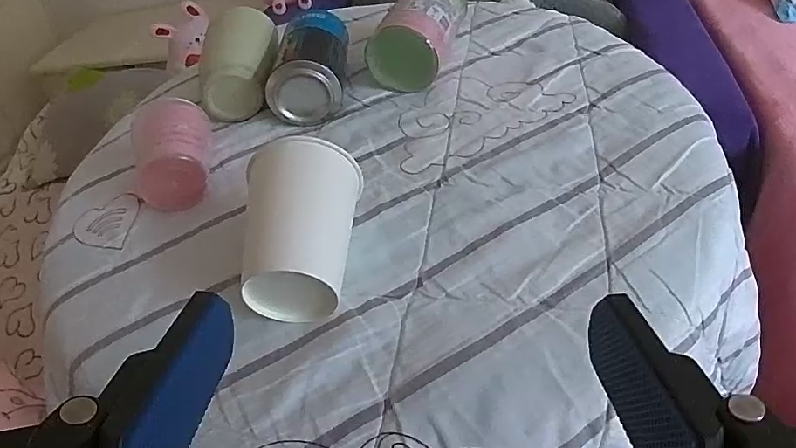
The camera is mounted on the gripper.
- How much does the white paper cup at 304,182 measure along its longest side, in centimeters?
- around 10.7 centimeters
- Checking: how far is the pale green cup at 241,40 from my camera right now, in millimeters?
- around 479 millimeters
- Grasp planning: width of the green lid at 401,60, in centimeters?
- around 6.5 centimeters
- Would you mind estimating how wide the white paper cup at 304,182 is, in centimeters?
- around 5.8 centimeters
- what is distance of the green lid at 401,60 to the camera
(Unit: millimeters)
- around 466 millimeters
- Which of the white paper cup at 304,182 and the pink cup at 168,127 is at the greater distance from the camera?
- the pink cup
